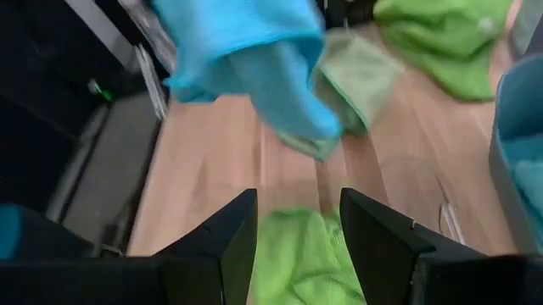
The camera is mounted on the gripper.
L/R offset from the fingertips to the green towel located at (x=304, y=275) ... right by 0.6 inches
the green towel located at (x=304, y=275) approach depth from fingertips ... 4.2 inches
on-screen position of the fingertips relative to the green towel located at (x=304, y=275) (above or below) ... above
